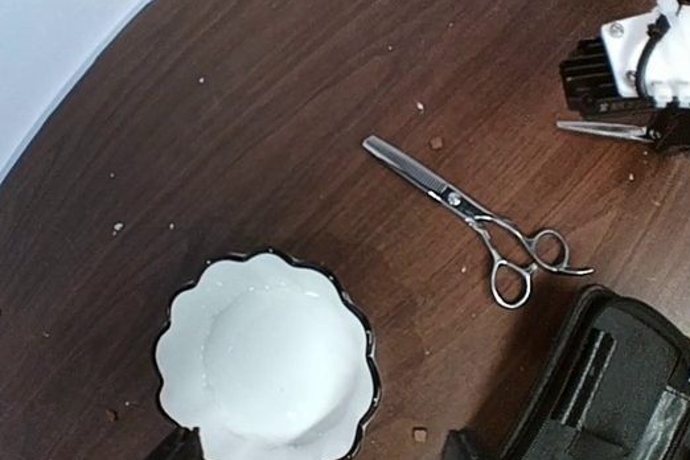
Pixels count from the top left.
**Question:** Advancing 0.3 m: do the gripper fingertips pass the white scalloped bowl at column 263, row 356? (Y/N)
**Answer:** Y

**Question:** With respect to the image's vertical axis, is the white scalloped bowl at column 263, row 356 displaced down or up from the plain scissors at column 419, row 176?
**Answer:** Down

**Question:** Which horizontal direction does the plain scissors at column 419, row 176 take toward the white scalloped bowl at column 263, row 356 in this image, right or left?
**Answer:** Left

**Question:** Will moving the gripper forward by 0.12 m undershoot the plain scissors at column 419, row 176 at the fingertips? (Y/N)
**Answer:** Y

